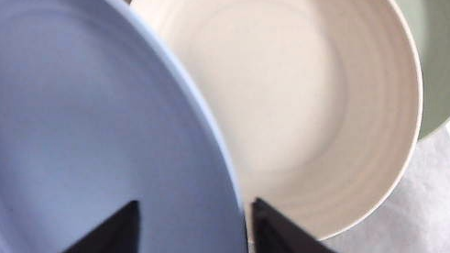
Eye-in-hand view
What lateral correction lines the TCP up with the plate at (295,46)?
right 5.7 cm
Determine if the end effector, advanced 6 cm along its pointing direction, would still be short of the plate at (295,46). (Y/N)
Y
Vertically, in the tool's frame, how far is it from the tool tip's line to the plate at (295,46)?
up 3.1 cm
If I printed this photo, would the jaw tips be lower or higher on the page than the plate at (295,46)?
lower
